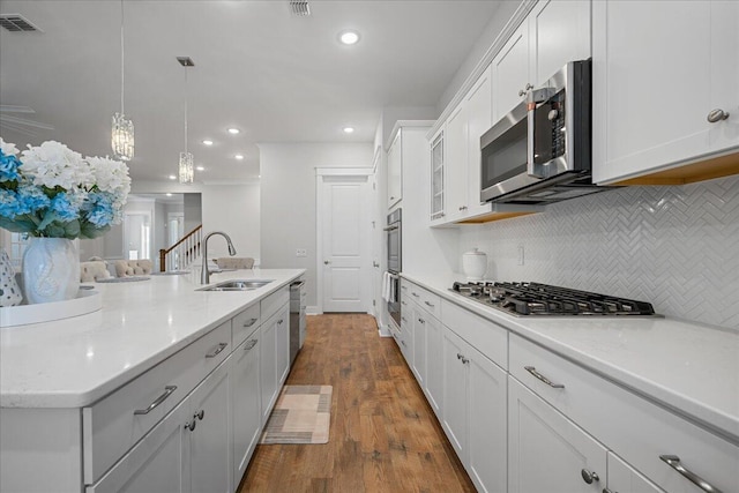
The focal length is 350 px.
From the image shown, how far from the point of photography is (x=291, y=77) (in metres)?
3.70

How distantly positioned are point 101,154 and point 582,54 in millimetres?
7988

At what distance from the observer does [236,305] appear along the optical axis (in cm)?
148

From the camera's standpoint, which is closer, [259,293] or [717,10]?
[717,10]

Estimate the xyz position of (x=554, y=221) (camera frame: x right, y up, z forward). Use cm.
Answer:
(103, 14, 193)

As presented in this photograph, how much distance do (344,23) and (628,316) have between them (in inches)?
111

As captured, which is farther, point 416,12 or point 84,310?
point 416,12

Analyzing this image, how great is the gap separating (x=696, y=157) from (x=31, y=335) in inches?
69.0

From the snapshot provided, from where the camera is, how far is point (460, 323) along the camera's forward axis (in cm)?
171

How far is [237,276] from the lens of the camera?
9.87 ft

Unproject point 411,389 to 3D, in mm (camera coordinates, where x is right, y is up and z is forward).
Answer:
(336, -1140, 2762)

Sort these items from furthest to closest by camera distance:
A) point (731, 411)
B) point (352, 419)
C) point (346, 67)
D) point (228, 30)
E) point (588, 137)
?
point (346, 67), point (228, 30), point (352, 419), point (588, 137), point (731, 411)

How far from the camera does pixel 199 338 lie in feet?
3.53

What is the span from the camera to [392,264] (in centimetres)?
399

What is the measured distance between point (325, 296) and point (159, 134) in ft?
12.1

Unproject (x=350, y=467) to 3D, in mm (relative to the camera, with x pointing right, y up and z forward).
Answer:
(-98, -1136, 1787)

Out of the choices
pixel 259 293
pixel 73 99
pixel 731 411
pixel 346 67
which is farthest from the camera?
pixel 73 99

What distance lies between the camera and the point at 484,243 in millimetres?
2916

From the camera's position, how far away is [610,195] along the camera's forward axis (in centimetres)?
149

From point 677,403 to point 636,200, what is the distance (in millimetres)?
1035

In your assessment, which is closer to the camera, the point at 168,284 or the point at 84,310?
the point at 84,310

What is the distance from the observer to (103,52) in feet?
10.5

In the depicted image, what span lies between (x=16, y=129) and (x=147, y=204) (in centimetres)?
737
